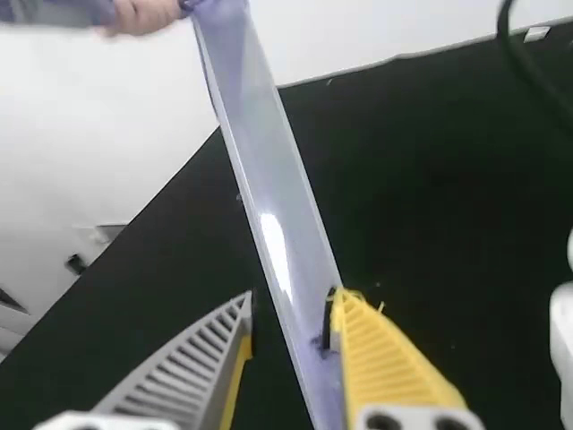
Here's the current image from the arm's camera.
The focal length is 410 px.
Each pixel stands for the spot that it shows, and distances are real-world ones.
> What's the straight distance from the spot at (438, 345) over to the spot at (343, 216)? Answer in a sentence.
The straight-line distance between the spot at (438, 345) and the spot at (343, 216) is 15.3 cm.
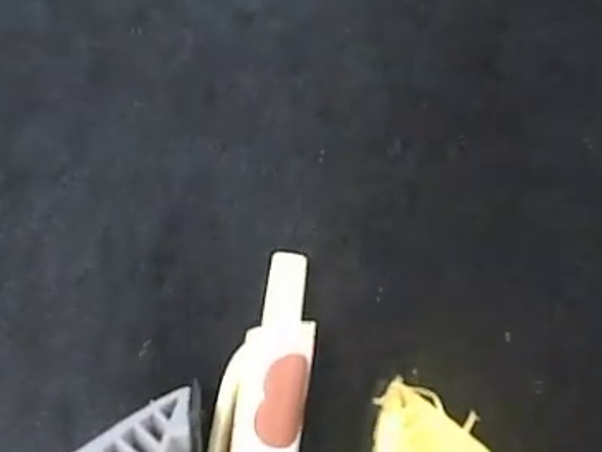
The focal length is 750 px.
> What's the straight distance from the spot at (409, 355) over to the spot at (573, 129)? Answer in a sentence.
The straight-line distance between the spot at (409, 355) and the spot at (573, 129) is 4.9 cm.
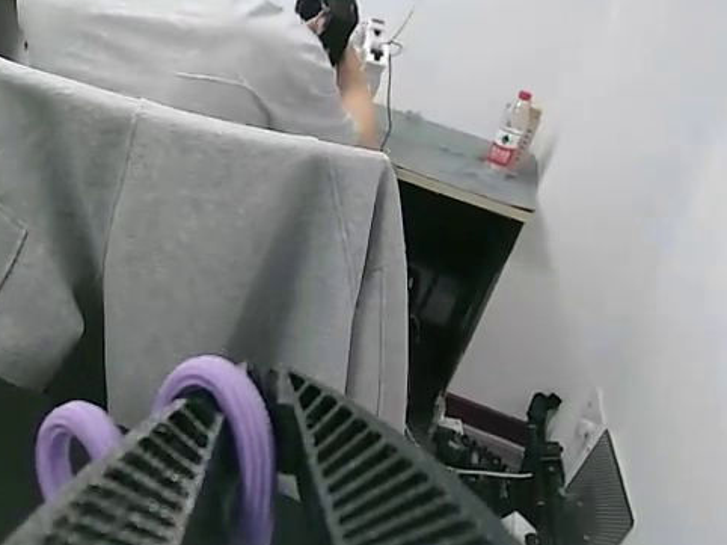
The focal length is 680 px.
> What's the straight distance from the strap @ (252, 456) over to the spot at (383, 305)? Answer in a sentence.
The straight-line distance between the strap @ (252, 456) and the spot at (383, 305) is 66.5 cm.
